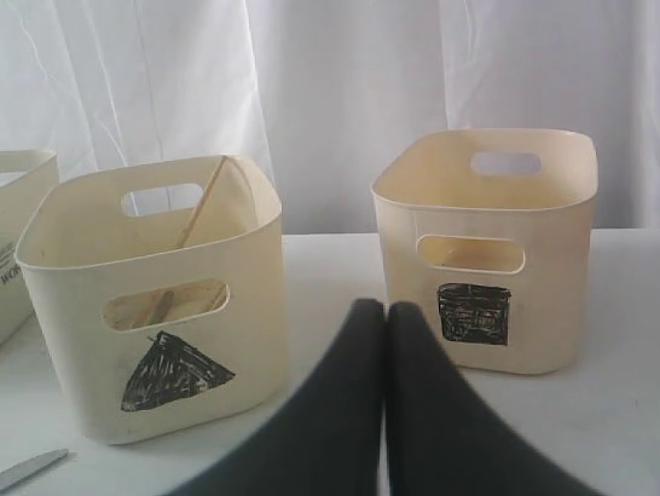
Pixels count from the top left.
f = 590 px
The gripper's remaining advance to be level with the square bin at pixel <556, 266> is 28 cm.
Counting only the direction the gripper points, the triangle bin at pixel <73, 315> is ahead of the jaw tips by 24 cm.
In the photo, the triangle bin at pixel <73, 315> is found to the left of the gripper.
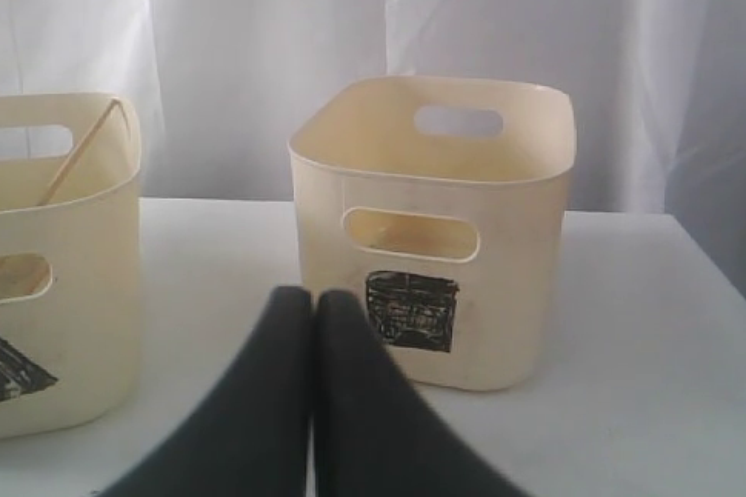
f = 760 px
The gripper's remaining advance to be level with the square bin at pixel <439, 216> is 29 cm.
In the photo, the square bin at pixel <439, 216> is found to the right of the gripper.
